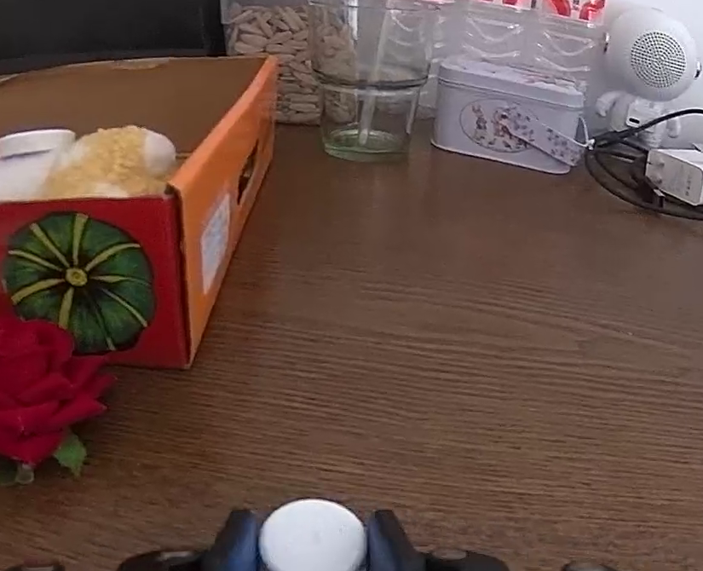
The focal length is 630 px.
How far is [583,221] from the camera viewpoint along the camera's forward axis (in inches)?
14.78

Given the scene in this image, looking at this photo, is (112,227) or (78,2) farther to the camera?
(78,2)

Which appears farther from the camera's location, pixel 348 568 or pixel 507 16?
pixel 507 16

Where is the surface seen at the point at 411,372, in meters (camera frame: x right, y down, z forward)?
(0.023, 0.033, 0.238)

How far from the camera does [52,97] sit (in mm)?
396

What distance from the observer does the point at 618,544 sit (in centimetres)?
17.2

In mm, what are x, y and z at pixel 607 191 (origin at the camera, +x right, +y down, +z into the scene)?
(183, -72, 427)

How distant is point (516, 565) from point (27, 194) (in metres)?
0.251

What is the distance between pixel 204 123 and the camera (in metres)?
0.409

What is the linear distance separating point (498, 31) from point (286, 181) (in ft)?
0.783

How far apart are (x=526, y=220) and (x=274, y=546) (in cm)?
28.4

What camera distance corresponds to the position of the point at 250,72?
39.1 cm

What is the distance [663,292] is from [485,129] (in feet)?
0.629

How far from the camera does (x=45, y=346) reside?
189 millimetres

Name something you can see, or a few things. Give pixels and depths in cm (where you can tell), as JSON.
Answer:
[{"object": "tin", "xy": [505, 117], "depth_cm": 43.6}, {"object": "glass", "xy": [366, 100]}, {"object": "white bottle cap", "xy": [313, 548], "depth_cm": 13.0}]

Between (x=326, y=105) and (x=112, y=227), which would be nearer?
(x=112, y=227)

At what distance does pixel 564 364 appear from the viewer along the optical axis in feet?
0.816

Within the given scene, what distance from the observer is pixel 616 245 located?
351 millimetres
